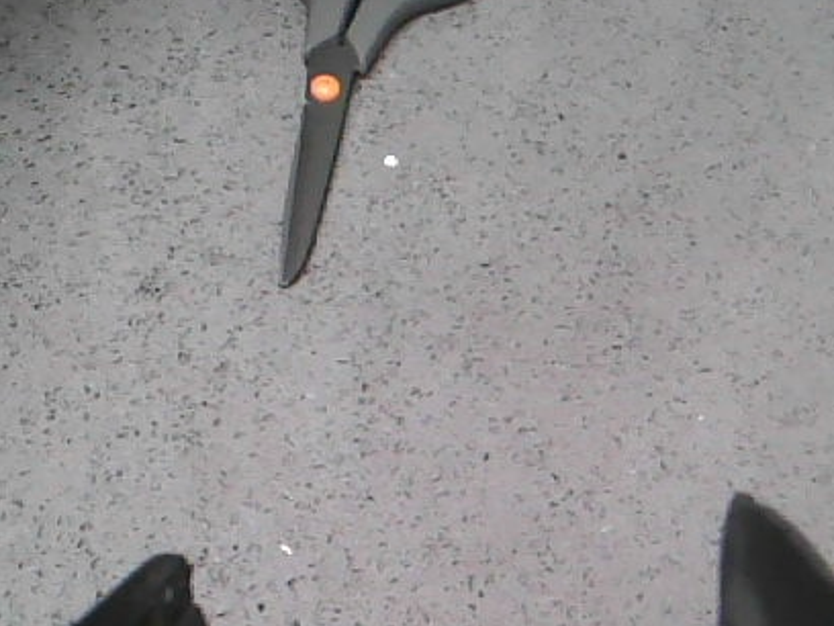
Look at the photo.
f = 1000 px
Input: Along the approach axis only, how far from the fingertips to the scissors? Answer in inches.
Output: 11.6 inches or so.
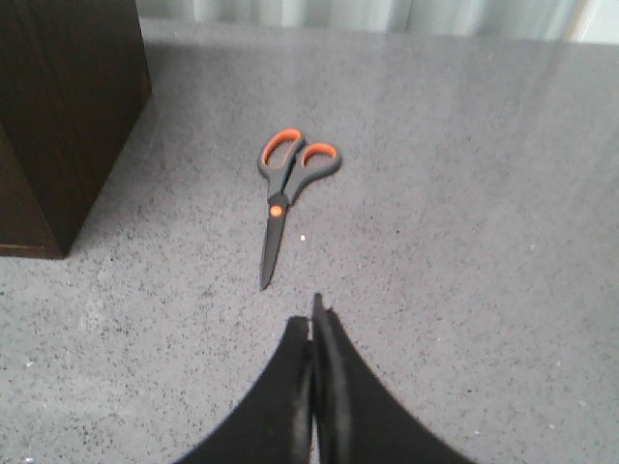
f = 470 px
Input: Along the approach axis only, how far from the fingertips to the scissors @ [293, 174]? Answer in inches.
Output: 13.0 inches or so.
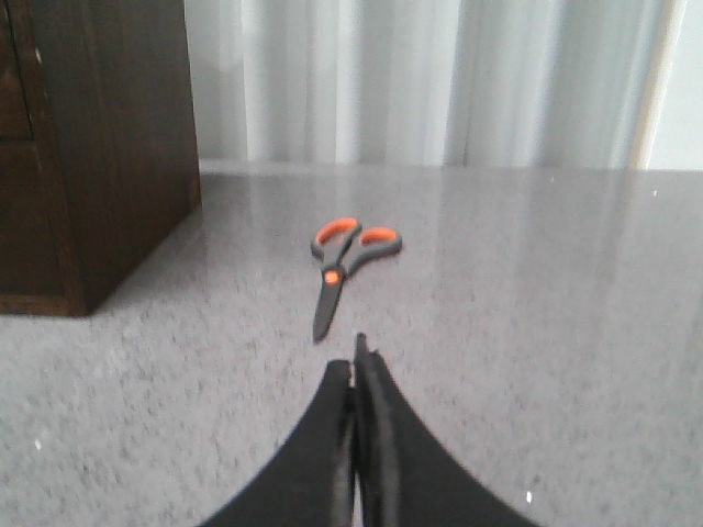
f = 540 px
Input: Along the approach axis only, how far from the fingertips to the drawer @ [28, 255]? Answer in inches.
Output: 8.5 inches or so.
